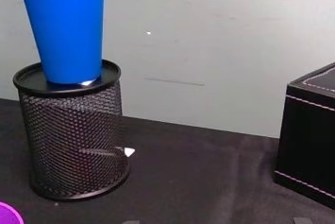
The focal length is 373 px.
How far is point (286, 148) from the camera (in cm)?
32.1
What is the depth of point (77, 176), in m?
0.300
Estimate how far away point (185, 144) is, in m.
0.402
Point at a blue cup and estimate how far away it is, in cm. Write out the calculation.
Location: (64, 26)
Edges: (31, 26), (102, 26)
Size in pixels = 102 - 31 = 71 px
Real size: about 5.1 cm
Depth = focal length * real size / size in pixels = 373 * 5.1 / 71 = 26.8 cm
